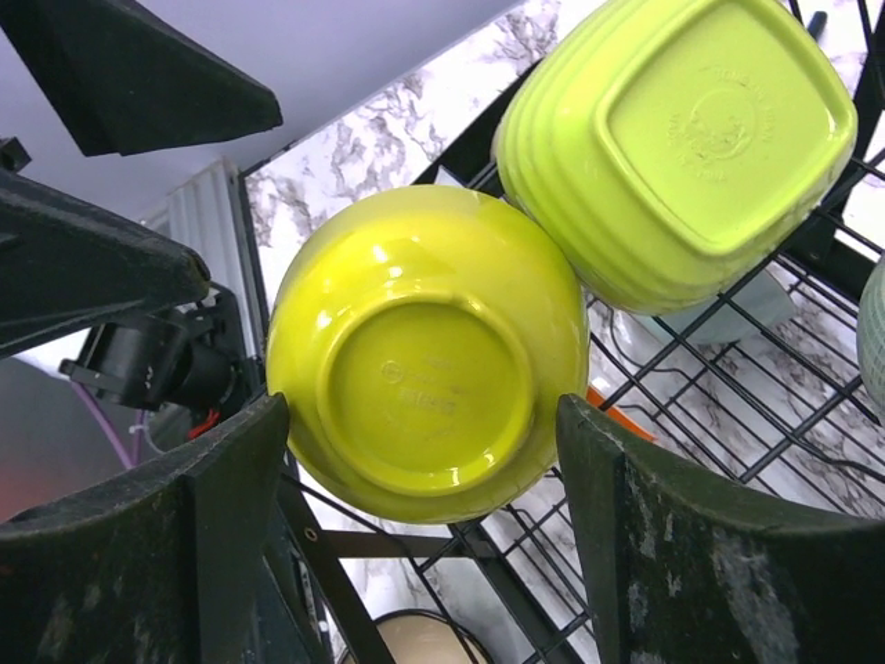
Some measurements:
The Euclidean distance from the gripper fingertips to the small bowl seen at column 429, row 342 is 0.02m.
